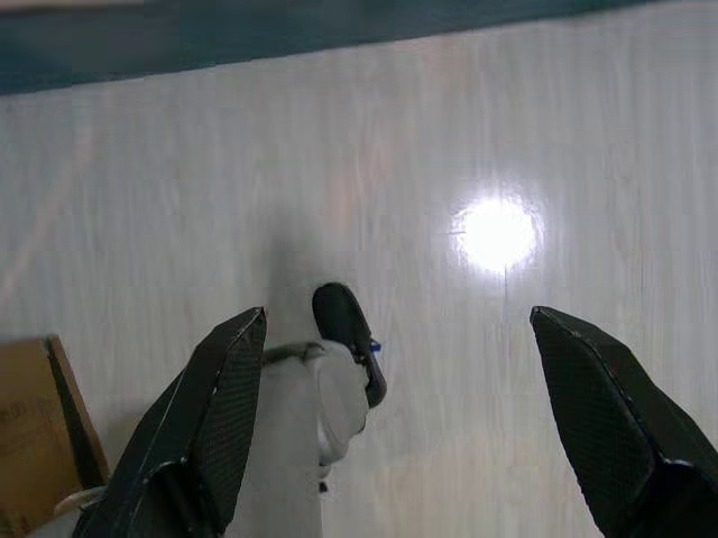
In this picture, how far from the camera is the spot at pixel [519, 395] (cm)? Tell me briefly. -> About 66.8 cm.
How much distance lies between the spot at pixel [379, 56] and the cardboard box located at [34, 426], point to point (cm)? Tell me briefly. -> That's roughly 71.1 cm.
